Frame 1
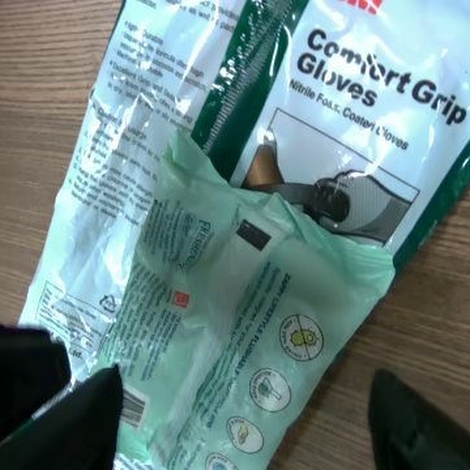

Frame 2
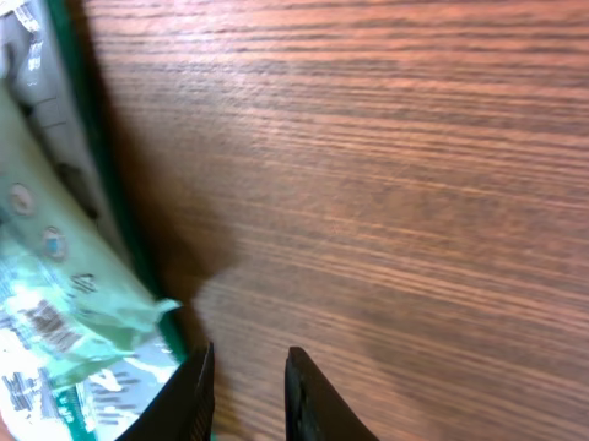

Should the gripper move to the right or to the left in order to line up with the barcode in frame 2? left
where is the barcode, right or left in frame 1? left
